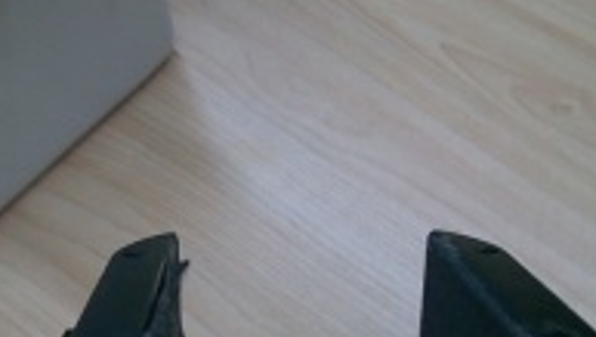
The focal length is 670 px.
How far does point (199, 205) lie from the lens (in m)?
0.291

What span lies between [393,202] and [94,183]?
0.133 m

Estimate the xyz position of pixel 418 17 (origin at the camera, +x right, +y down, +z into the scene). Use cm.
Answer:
(5.8, -7.3, 34.1)

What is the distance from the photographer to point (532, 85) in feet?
1.047

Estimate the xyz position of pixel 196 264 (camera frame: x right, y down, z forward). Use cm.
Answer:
(-4.3, 4.0, 27.7)

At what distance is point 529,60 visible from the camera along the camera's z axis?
326 mm

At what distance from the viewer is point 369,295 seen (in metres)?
0.268

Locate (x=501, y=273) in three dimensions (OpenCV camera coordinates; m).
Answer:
(0.026, 0.014, 0.088)

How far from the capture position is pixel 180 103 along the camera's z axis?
0.319 m

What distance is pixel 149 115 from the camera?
316mm

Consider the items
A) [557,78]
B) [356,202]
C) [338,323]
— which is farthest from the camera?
[557,78]

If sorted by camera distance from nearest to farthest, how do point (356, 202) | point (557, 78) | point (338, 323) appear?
1. point (338, 323)
2. point (356, 202)
3. point (557, 78)

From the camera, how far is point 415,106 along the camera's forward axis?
1.031 feet

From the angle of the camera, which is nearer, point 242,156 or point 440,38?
point 242,156

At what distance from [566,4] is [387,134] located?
0.377 ft

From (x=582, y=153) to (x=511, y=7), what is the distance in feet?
0.279

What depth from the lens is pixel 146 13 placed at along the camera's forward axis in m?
0.295

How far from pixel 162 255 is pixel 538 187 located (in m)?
0.231

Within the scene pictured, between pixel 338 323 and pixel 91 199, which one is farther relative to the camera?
pixel 91 199

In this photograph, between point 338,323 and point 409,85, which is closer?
point 338,323

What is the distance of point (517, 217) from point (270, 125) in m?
0.114

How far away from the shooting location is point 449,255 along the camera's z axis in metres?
0.094

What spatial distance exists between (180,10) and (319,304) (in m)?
0.172
